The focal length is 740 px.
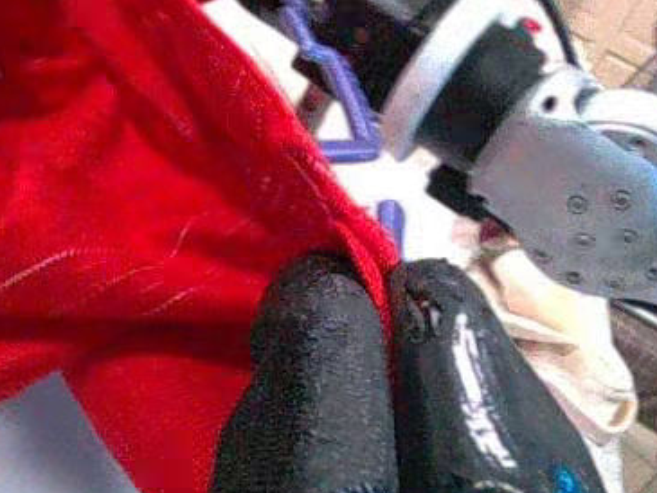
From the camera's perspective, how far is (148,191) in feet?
0.406

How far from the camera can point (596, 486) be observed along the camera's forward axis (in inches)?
2.53

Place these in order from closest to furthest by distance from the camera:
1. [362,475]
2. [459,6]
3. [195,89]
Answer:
[362,475] < [195,89] < [459,6]

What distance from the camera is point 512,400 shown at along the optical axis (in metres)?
0.066

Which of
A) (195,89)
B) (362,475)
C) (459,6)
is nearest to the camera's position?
(362,475)

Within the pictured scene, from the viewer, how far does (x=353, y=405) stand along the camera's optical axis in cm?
6.3

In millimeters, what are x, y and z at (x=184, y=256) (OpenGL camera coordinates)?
(-24, -2, -120)

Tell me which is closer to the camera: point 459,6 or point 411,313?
point 411,313

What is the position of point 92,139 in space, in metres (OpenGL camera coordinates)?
(-0.046, 0.021, -0.139)

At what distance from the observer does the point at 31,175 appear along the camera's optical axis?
14.0 centimetres

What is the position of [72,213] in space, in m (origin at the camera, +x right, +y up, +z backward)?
(-0.045, 0.006, -0.127)

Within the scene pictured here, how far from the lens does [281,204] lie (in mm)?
103

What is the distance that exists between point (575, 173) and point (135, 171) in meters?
0.129

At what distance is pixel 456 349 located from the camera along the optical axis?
0.069m

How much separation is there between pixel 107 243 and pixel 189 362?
24 mm

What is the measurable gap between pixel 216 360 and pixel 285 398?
5.7 centimetres

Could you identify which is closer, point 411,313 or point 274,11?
point 411,313

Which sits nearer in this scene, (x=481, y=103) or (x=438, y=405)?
(x=438, y=405)

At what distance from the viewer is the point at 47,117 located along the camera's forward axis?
0.153 meters

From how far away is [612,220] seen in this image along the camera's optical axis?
206 millimetres

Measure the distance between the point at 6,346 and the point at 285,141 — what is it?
6.8cm

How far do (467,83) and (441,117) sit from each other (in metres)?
0.012
